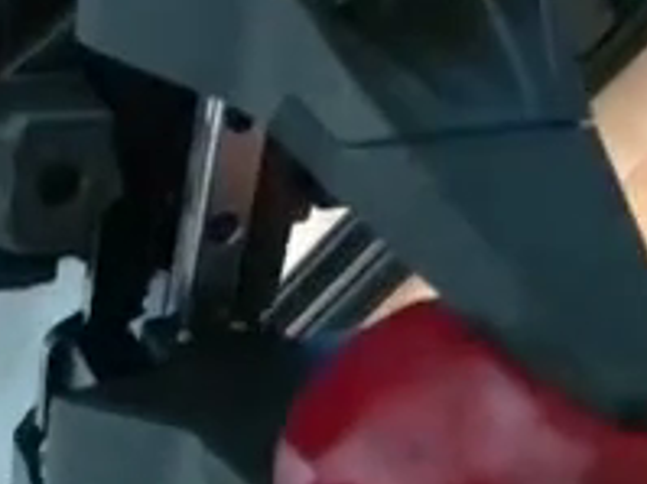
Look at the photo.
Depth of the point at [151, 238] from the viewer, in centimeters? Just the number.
16.8
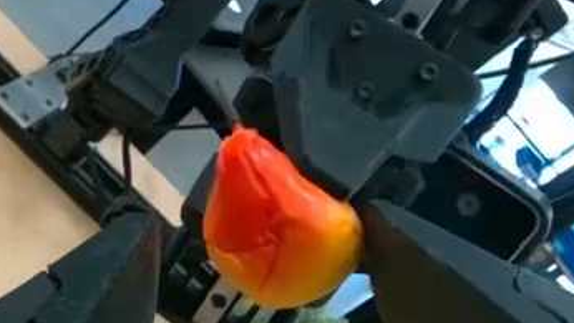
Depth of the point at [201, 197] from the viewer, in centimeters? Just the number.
18.1
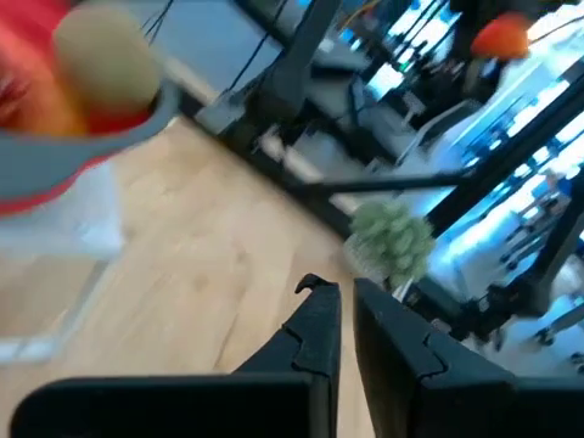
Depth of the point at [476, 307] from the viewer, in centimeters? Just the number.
79.6
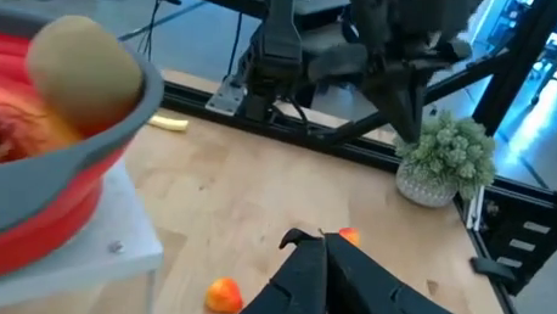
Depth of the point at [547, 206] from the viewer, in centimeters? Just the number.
67.3
